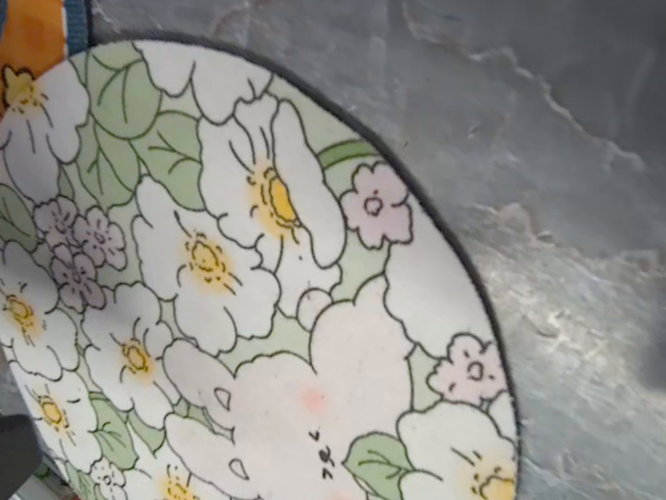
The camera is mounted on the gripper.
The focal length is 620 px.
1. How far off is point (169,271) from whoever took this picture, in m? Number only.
0.166
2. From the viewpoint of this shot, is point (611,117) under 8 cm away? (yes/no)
no
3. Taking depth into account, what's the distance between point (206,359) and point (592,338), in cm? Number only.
9.8
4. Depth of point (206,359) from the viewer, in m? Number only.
0.170
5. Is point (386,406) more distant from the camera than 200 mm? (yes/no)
no
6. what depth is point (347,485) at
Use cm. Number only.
16.1
